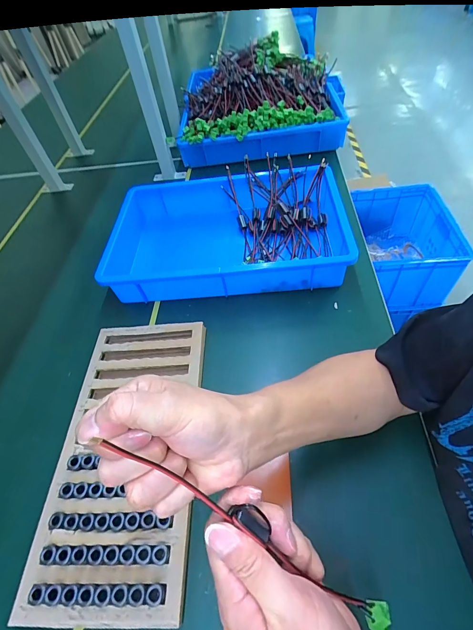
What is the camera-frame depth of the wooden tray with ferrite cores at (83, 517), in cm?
42.9
